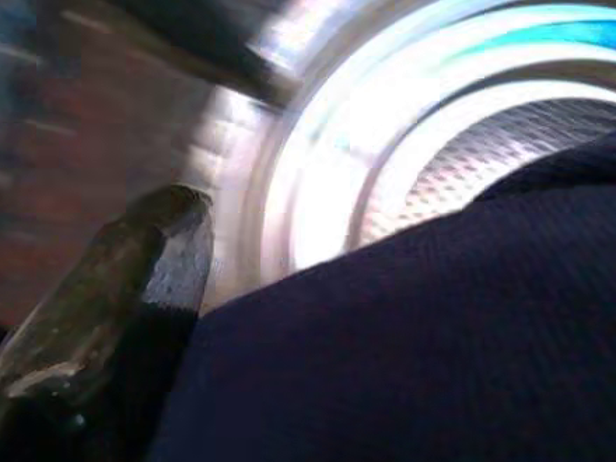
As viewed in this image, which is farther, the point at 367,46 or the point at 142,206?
the point at 367,46

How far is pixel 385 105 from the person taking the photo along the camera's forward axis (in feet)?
1.74

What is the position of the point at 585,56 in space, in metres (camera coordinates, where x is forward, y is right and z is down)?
(0.469, 0.236, -0.148)

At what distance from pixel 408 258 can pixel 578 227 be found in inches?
0.75

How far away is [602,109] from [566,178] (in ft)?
1.69

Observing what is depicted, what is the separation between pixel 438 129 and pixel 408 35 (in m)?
0.09

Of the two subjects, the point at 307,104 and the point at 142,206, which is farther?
the point at 307,104

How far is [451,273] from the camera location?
0.212 ft

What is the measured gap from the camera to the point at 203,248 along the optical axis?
8.8 centimetres

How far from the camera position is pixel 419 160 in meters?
0.51

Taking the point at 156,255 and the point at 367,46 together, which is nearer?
the point at 156,255

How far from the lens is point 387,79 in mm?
519

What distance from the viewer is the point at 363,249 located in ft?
0.24

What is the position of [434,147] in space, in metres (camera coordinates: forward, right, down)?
(0.505, 0.114, -0.075)

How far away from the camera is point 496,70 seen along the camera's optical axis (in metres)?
0.49

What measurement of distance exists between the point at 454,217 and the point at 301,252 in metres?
0.52

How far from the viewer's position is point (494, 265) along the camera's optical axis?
0.06m

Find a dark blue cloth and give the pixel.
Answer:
(489,357)
